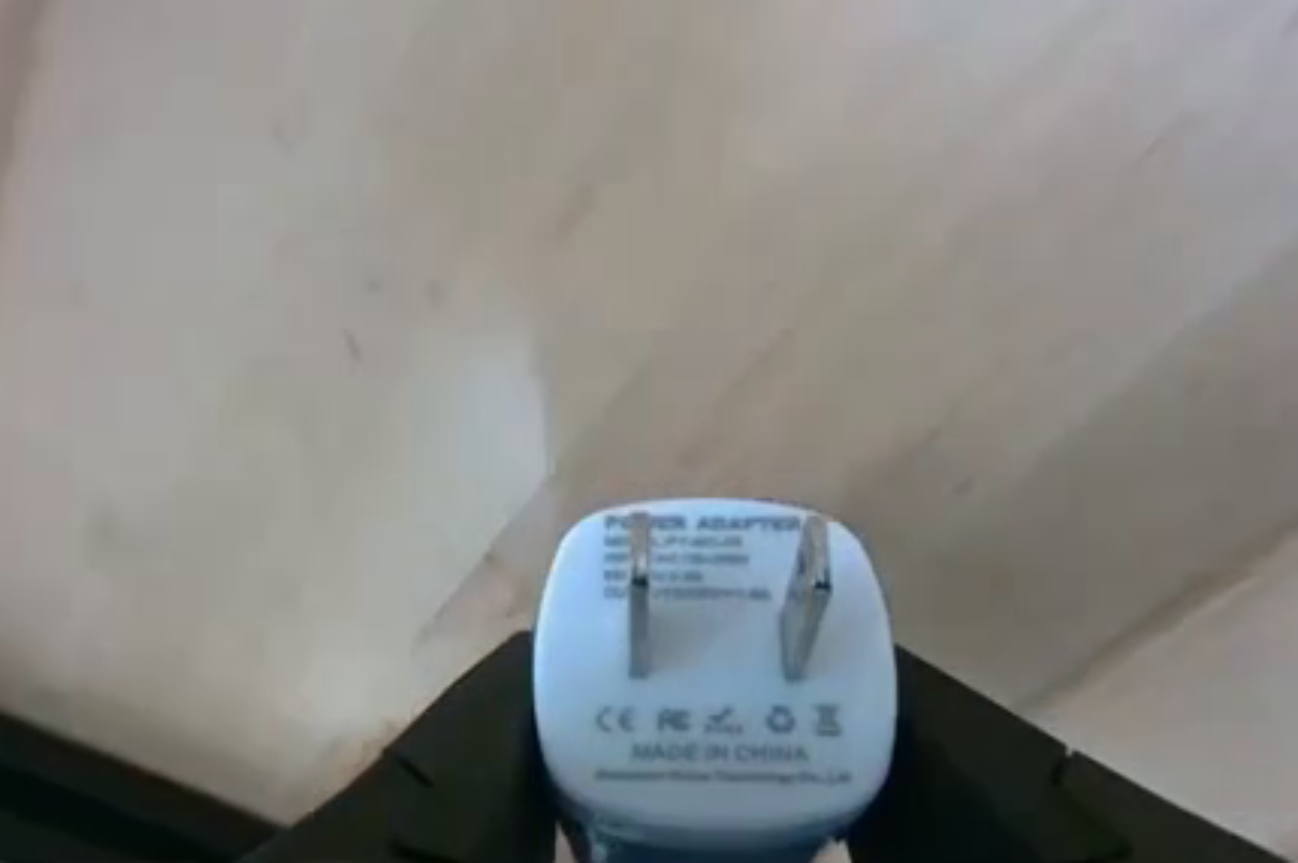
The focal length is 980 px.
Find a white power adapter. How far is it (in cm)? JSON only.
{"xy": [713, 623], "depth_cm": 8.4}
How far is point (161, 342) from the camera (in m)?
0.11
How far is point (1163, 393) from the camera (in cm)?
10.6
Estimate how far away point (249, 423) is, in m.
0.11
